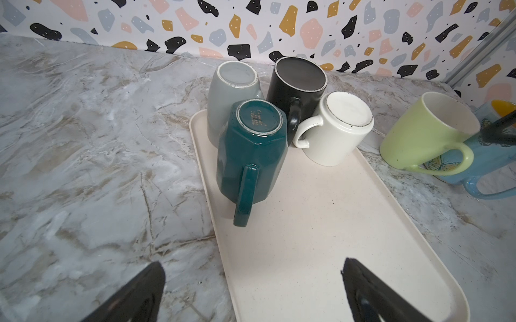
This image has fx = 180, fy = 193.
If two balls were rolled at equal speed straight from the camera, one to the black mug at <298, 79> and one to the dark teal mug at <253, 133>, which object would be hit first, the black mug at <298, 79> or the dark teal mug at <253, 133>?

the dark teal mug

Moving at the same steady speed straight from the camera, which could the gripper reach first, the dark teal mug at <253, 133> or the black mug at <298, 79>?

the dark teal mug

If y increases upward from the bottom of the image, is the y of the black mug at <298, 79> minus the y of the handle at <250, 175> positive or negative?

positive

